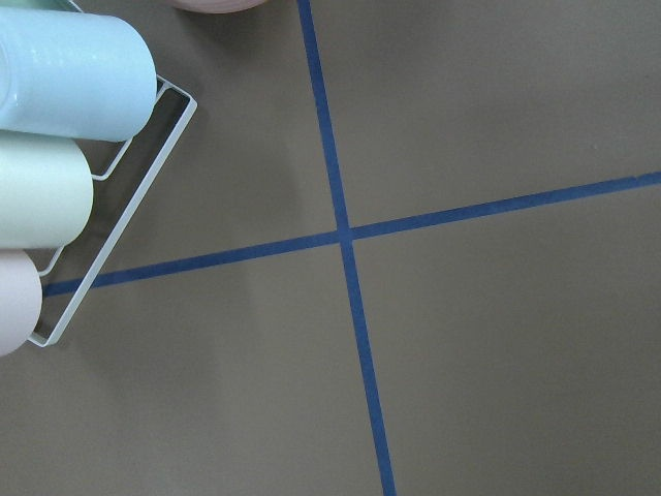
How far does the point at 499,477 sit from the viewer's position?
37.3 cm

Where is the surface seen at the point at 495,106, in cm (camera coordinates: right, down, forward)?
(13.0, -11.4, 38.1)

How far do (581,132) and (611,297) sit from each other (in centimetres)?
13.1

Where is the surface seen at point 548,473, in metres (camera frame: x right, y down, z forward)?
(0.169, 0.173, 0.372)

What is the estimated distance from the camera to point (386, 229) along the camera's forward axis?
38.0 cm

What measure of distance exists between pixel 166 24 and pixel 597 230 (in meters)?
0.381

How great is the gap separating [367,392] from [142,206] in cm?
23.2

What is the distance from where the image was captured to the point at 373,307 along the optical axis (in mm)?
379

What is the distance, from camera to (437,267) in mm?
379

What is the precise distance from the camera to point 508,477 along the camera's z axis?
373 millimetres

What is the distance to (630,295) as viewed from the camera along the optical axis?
1.228 feet

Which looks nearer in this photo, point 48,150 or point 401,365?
point 48,150

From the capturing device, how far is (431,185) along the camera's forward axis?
380mm

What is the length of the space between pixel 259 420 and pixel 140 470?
103 millimetres

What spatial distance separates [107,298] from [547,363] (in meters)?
0.351

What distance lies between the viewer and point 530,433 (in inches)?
14.70

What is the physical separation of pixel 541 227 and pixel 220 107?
272mm

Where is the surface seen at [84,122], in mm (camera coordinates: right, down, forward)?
(-141, -73, 274)

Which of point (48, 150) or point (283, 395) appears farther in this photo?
point (283, 395)

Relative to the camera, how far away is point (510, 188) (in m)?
0.379
